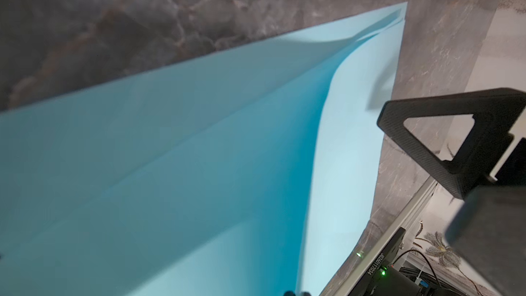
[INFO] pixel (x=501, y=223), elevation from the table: 7.6 centimetres.
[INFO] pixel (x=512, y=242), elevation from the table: 7.9 centimetres.
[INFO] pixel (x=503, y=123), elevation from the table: 6.8 centimetres.
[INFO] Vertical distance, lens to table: 6.8 centimetres.
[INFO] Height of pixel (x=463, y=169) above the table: 6.0 centimetres.
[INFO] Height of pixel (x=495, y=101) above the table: 6.0 centimetres.
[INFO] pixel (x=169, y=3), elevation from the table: 0.0 centimetres.
